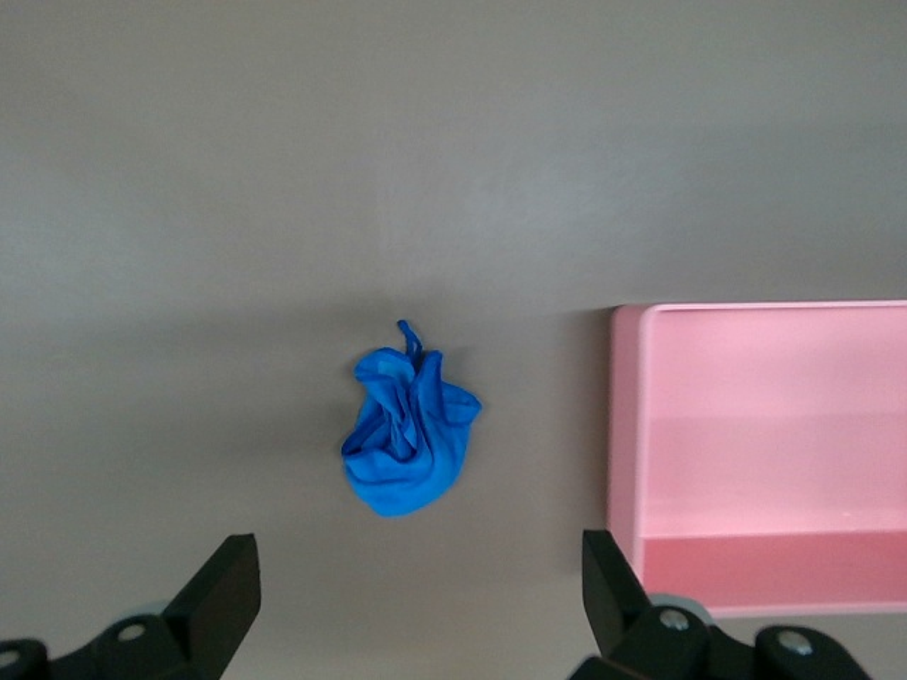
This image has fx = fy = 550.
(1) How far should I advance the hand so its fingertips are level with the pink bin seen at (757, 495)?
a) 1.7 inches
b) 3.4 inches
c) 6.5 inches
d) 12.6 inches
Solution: d)
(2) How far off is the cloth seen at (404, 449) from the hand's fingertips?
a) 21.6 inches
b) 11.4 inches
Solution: b)
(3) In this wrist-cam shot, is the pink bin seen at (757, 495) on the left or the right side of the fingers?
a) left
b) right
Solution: b)
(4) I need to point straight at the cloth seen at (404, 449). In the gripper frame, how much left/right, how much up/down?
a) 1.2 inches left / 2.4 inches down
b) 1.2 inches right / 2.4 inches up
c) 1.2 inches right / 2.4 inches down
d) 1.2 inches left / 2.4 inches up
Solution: a)
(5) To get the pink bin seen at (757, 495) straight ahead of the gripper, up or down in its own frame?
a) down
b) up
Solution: a)
